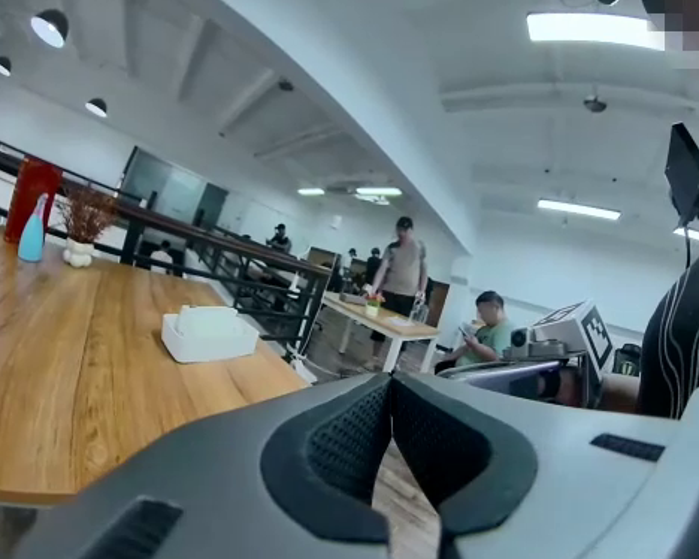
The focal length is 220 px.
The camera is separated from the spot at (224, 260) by 4.06 meters.
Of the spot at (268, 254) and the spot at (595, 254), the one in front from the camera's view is the spot at (268, 254).
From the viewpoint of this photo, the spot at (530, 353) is 0.19 meters away.
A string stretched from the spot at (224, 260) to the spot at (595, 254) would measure 7.22 meters.
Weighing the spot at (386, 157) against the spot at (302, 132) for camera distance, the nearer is the spot at (386, 157).
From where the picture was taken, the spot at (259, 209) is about 6.41 meters away.
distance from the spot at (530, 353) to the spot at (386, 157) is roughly 2.20 meters
